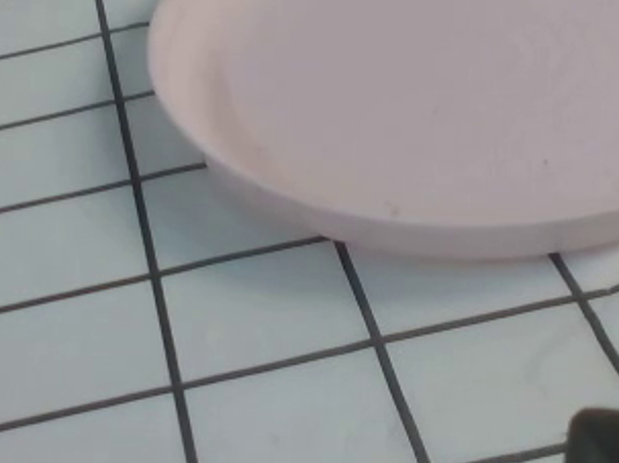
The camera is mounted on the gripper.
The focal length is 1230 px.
Q: how far away is the pink plate at 499,41 from the point at 581,113
[millimeters] Answer in JSON.
A: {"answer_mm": 42}
Q: Which object has the greater depth, the point at 272,396 or the pink plate at 499,41? Answer in JSON.
A: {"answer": "pink plate at 499,41"}
Q: please estimate depth for the point at 170,200
[millimeters] Answer in JSON.
A: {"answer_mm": 350}
Q: what depth is the point at 581,113 at
[millimeters] Answer in JSON.
A: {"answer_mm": 351}
